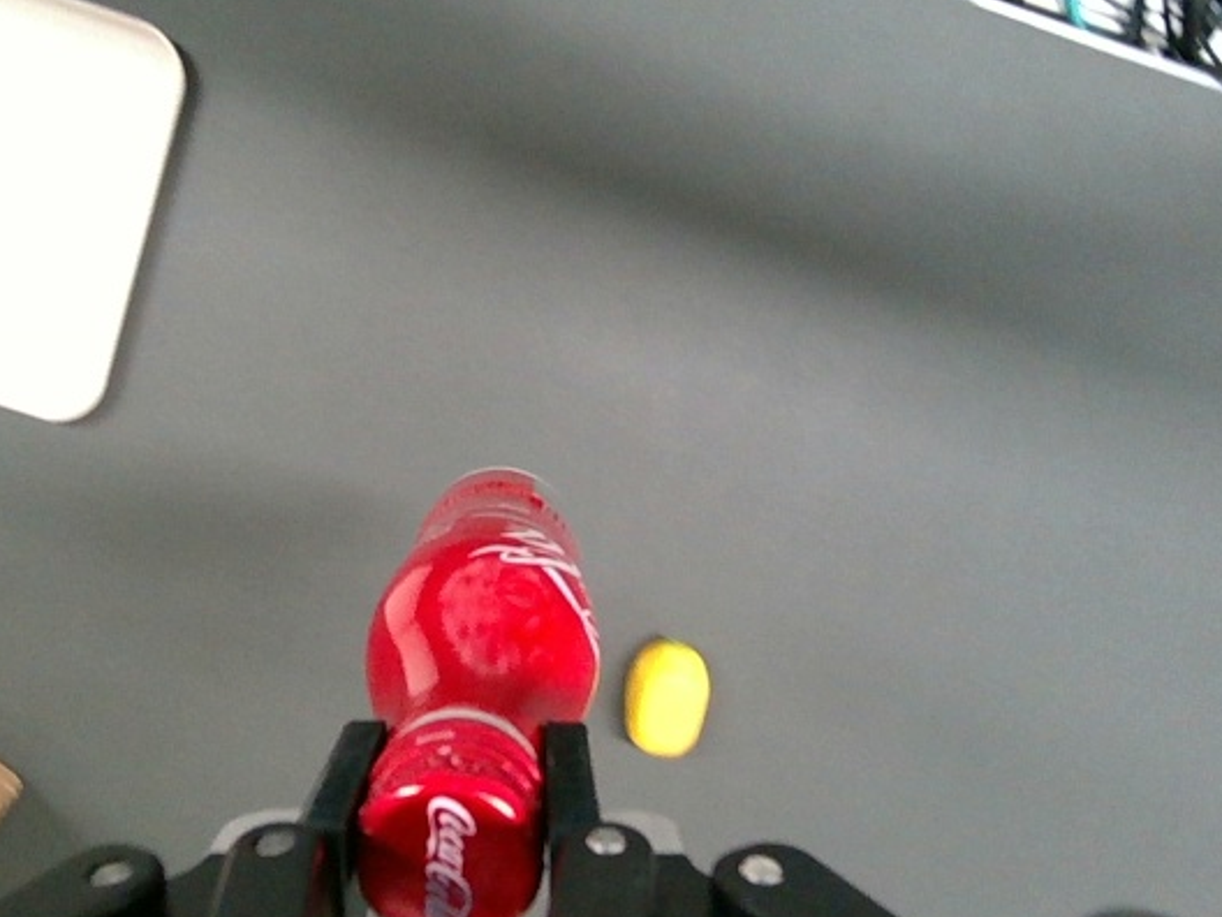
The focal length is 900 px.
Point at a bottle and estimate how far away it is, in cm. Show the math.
Location: (484, 649)
Edge pixels: (374, 702), (584, 712)
Apparent size = √((584 - 374)² + (712 - 702)²) = 210 px
Actual size ≈ 3.9 cm
Depth = focal length × actual size / apparent size = 900 × 3.9 / 210 = 16.7 cm
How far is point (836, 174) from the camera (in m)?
0.594
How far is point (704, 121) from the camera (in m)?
0.587
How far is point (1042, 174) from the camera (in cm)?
59.7
